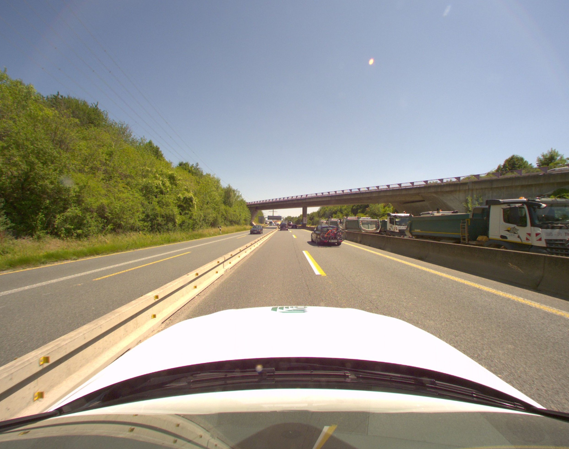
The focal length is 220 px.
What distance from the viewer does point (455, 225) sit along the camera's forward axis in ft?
39.7

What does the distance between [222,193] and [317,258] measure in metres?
52.4

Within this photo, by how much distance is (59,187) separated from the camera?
12228 millimetres

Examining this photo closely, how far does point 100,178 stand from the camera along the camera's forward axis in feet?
64.8

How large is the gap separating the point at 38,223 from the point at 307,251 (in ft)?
47.4

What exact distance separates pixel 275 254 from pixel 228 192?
151 ft

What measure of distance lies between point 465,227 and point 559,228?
333cm

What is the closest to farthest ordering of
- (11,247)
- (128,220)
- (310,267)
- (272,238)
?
1. (310,267)
2. (11,247)
3. (128,220)
4. (272,238)

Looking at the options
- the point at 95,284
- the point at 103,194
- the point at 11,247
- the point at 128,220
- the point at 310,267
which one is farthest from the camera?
the point at 128,220

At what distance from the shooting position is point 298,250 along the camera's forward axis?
12.8m

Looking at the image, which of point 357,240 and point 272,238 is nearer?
point 357,240

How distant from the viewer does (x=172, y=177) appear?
91.9ft

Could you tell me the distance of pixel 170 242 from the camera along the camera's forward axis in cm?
1934

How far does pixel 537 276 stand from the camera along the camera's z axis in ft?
16.7

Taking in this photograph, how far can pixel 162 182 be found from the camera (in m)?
25.6

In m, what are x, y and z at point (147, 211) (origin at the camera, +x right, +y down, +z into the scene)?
(-12.53, -1.14, 20.43)

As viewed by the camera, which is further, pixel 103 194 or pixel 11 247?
pixel 103 194

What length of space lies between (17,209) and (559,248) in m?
25.0

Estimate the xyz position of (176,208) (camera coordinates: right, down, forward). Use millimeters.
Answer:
(-11336, -1646, 23373)

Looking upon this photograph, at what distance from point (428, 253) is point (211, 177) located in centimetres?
4251

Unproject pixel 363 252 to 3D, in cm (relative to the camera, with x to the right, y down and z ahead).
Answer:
(407, 144, 1148)

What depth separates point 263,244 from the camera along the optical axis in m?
16.7

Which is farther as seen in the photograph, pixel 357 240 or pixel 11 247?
pixel 357 240
